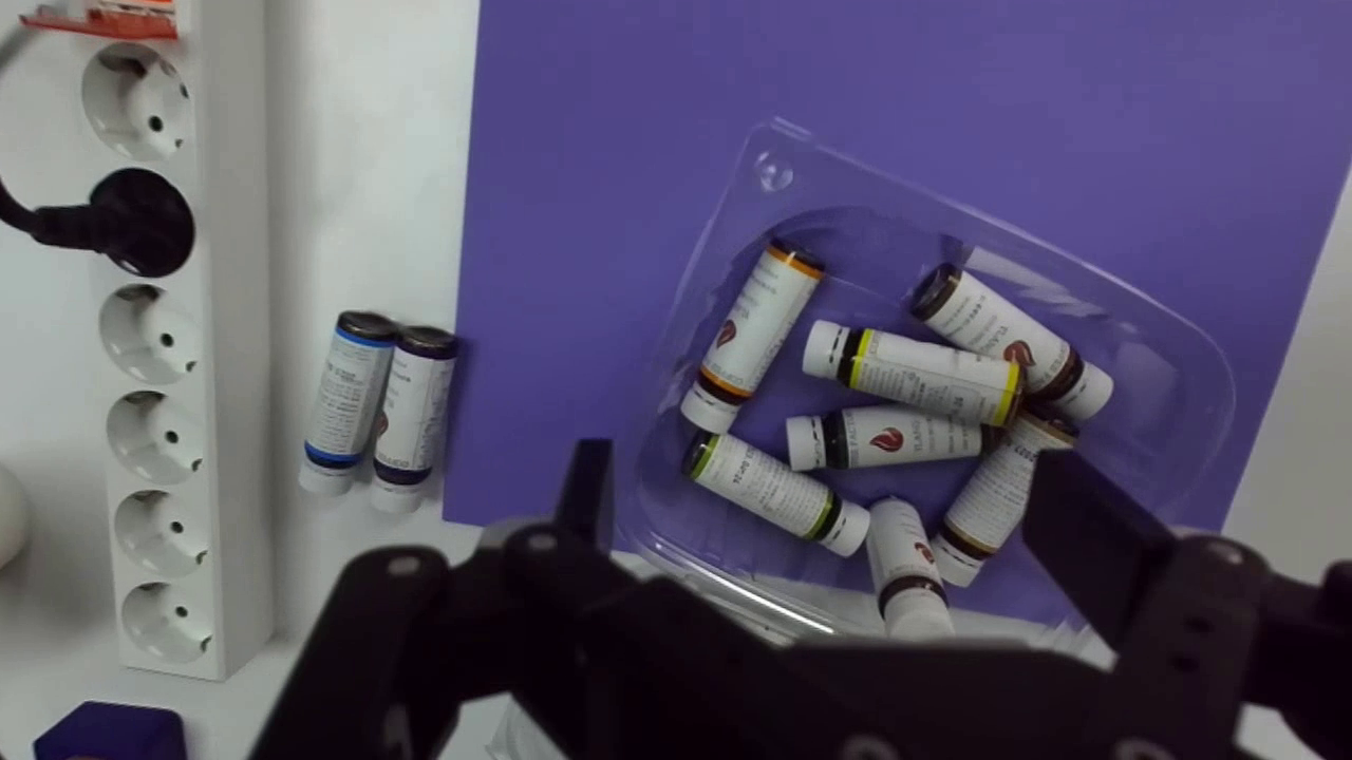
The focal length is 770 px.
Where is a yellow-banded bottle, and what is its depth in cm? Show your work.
Position in the image: (930, 372)
Edges: (805, 348), (1018, 399)
Span in the image = sqrt((1018 - 805)**2 + (399 - 348)**2) = 219 px
Real span ~ 7.8 cm
Distance = focal length * real span / span in the image = 770 * 7.8 / 219 = 27.4 cm
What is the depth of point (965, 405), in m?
0.28
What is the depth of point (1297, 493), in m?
0.32
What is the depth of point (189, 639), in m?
0.34
